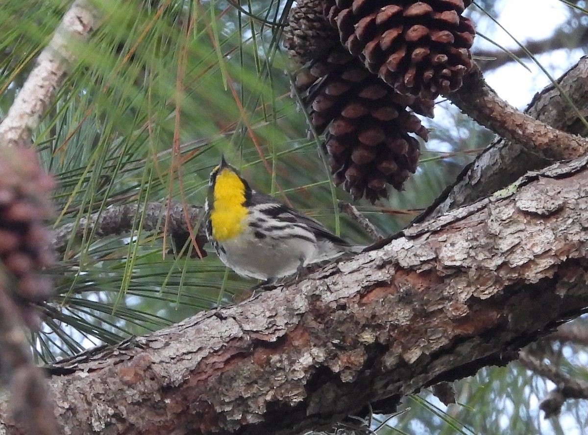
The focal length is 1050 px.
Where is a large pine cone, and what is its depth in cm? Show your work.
Location: (363, 124)
Edges: (322, 58), (401, 188)
Apparent size = sqrt((401 - 322)^2 + (188 - 58)^2) = 152 px
True size: about 8.4 cm
Distance from the camera = focal length * true size / apparent size = 1050 * 8.4 / 152 = 58.0 cm
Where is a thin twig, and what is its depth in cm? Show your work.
Location: (361, 220)
Edges: (339, 200), (381, 240)
Apparent size = sqrt((381 - 339)^2 + (240 - 200)^2) = 58 px
True size: about 3.6 cm
Distance from the camera = focal length * true size / apparent size = 1050 * 3.6 / 58 = 65.2 cm
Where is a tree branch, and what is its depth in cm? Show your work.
Location: (129, 222)
Edges: (55, 231), (201, 217)
Apparent size = sqrt((201 - 55)^2 + (231 - 217)^2) = 147 px
True size: about 9.3 cm
Distance from the camera = focal length * true size / apparent size = 1050 * 9.3 / 147 = 66.4 cm
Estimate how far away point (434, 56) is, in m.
0.525
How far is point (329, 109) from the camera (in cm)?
58.6
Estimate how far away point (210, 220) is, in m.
0.747
